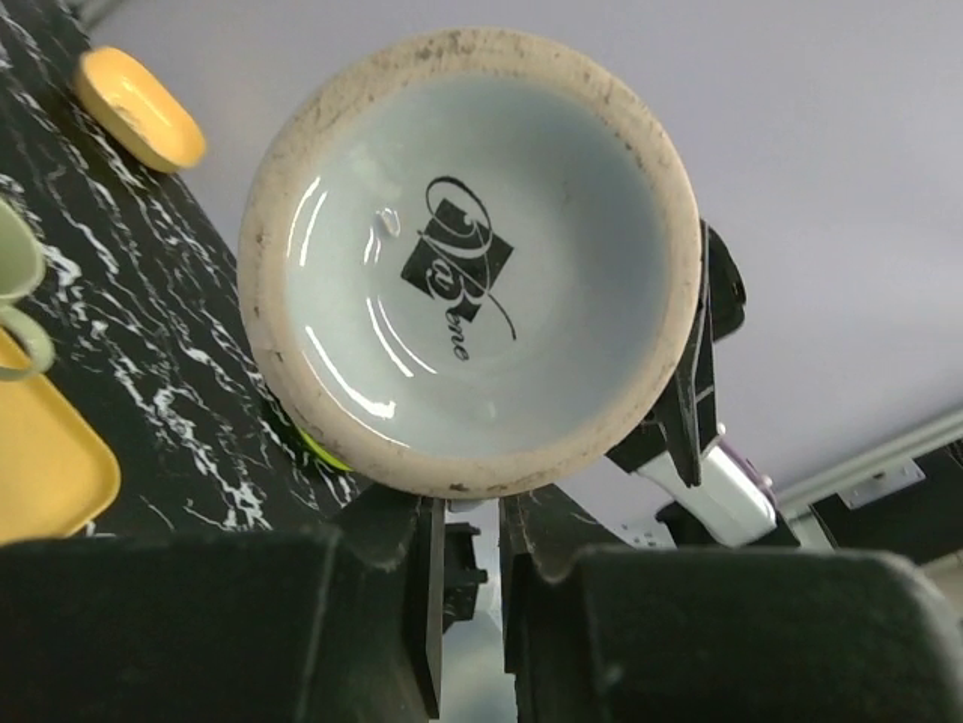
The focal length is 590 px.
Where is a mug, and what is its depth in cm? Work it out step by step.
Location: (470, 249)
Edges: (239, 263), (701, 263)
Size in pixels = 701 - 239 = 462 px
Actual size ≈ 6.2 cm
Depth = focal length · actual size / size in pixels = 590 · 6.2 / 462 = 7.9 cm
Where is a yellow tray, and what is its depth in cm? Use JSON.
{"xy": [57, 467], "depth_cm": 39.3}
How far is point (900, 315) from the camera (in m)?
0.730
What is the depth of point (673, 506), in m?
0.581
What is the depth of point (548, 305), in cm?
8.6
